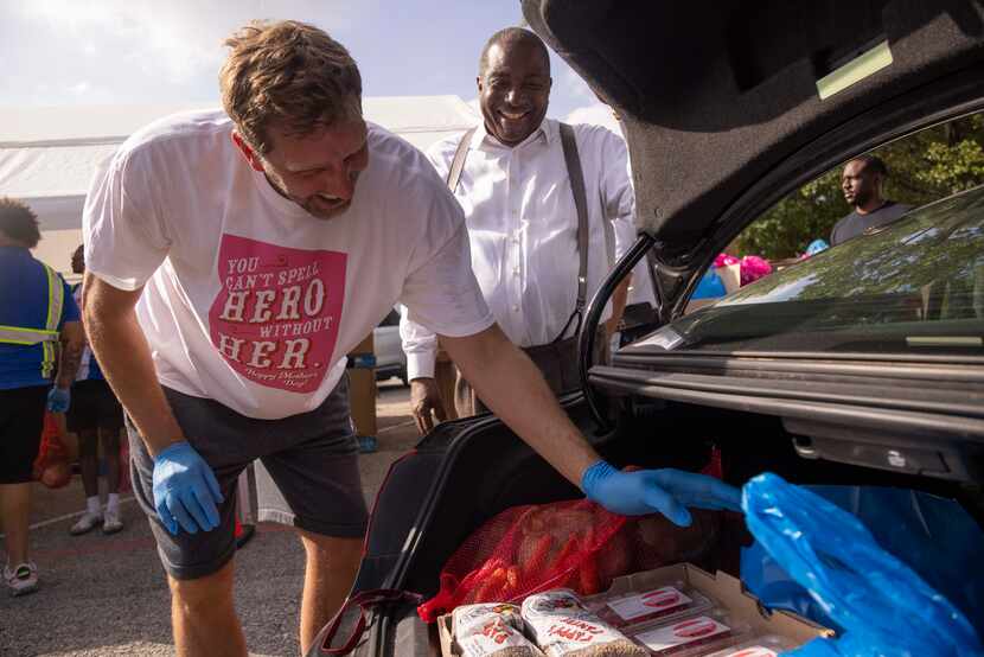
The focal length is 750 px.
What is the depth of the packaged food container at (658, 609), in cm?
125.9
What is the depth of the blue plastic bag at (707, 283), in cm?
407.0
